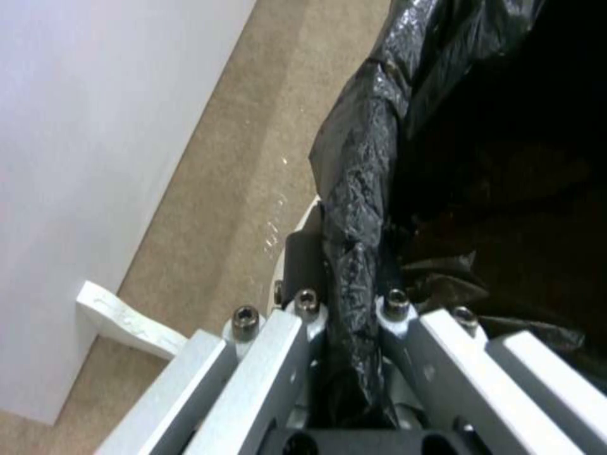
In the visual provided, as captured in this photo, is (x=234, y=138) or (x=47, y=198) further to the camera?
(x=234, y=138)

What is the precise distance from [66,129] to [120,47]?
3.97 inches

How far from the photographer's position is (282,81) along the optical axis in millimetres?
772

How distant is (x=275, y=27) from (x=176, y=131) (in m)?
0.443

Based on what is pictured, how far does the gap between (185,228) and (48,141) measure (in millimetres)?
284

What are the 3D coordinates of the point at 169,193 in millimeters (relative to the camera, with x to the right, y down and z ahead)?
(-250, -48, 581)

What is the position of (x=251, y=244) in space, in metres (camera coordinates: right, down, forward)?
(-0.094, 0.024, 0.573)

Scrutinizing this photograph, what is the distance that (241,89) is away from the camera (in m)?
0.732

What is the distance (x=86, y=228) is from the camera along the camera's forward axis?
0.369m

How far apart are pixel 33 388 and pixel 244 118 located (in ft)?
1.655

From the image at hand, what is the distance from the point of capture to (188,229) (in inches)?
22.08

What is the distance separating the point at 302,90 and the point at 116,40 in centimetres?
48.3

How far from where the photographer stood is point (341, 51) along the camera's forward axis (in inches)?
34.14

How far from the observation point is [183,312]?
501 mm

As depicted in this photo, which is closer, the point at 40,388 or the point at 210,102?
the point at 40,388

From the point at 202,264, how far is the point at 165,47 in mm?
264

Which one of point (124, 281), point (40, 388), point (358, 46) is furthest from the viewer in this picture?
point (358, 46)

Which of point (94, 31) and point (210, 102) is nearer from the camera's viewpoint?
point (94, 31)

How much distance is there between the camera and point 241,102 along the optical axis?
71.4 centimetres

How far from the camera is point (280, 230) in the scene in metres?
0.595

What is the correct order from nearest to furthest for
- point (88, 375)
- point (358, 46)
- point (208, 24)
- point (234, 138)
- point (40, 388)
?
point (40, 388) < point (88, 375) < point (208, 24) < point (234, 138) < point (358, 46)

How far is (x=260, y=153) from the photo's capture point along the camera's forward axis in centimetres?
66.3

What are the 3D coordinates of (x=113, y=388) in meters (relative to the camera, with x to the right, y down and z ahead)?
(-0.271, 0.173, 0.440)
